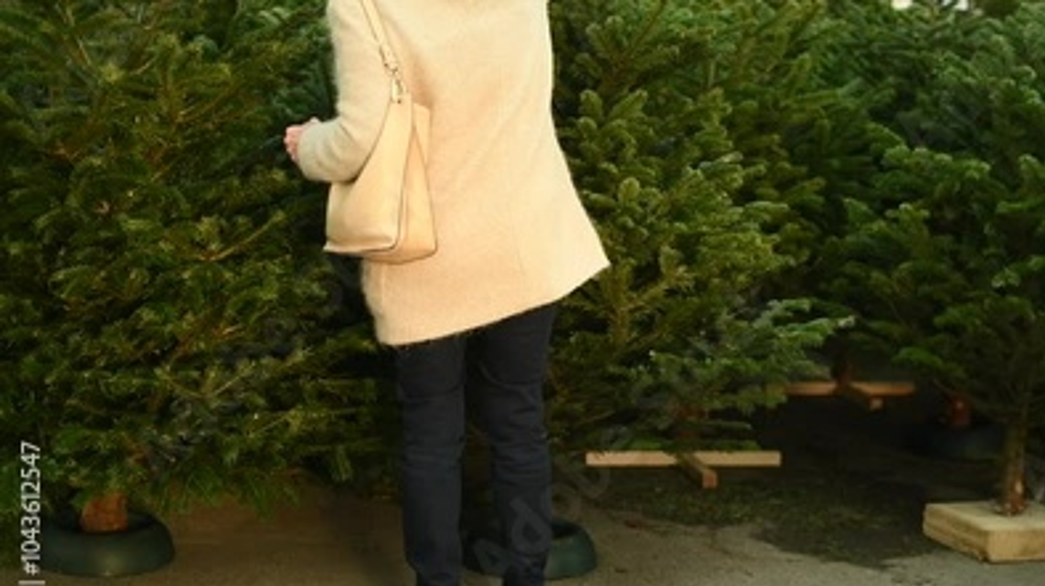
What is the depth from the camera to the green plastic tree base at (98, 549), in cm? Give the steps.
Edges: (39, 550), (173, 540)
Actual size across the view: about 39.8 cm
Size in the image = sqrt((173 - 39)^2 + (550 - 540)^2) = 134 px
Focal length: about 1970 px
Depth = focal length * actual size / size in the image = 1970 * 39.8 / 134 = 585.1 cm
